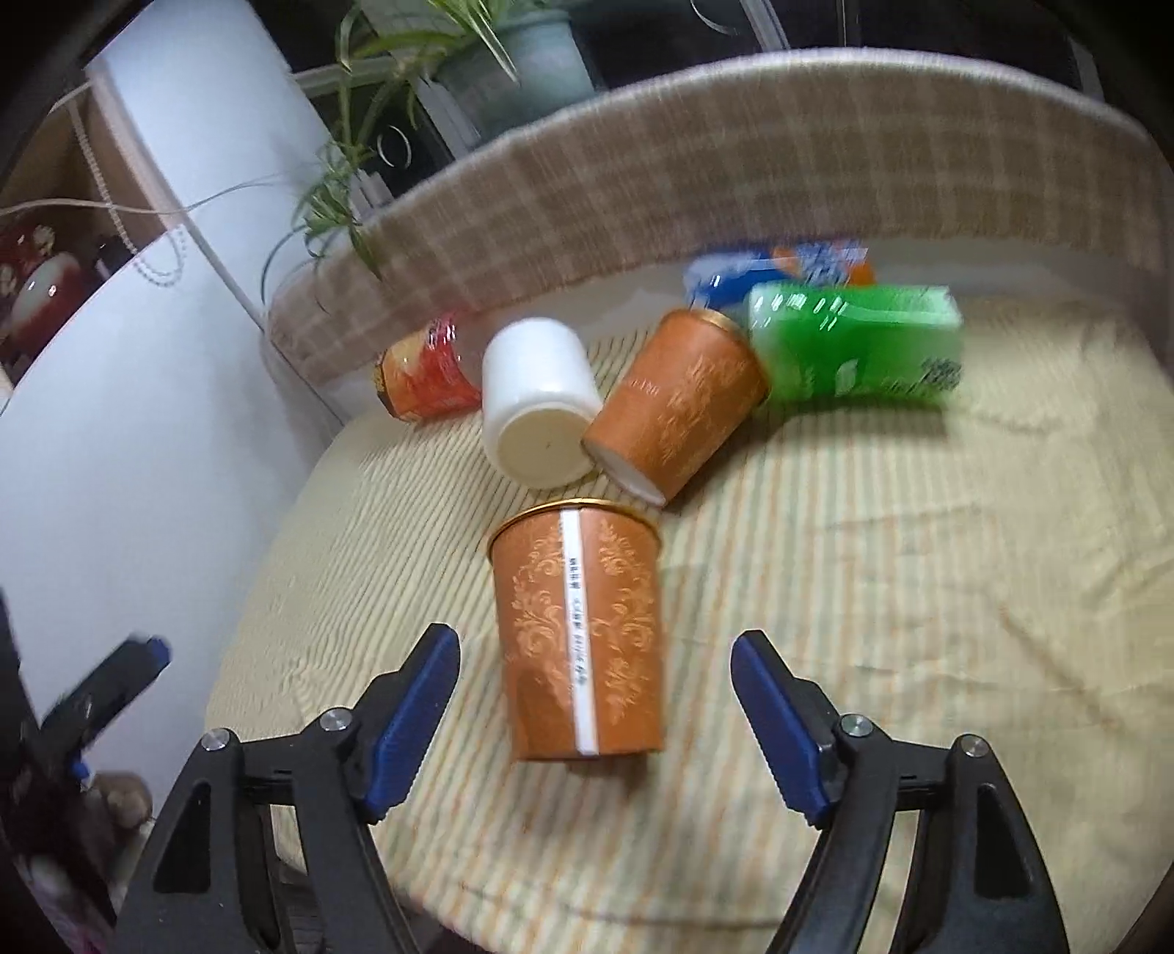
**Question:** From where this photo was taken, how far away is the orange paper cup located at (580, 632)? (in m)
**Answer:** 0.137 m

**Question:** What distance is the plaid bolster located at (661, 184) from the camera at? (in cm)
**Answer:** 24.3 cm

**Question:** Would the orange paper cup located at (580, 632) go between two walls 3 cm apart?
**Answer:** no

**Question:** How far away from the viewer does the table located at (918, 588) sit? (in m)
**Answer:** 0.146 m

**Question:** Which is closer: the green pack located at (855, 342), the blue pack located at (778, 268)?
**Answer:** the green pack

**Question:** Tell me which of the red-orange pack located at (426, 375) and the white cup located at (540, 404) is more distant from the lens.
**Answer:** the red-orange pack

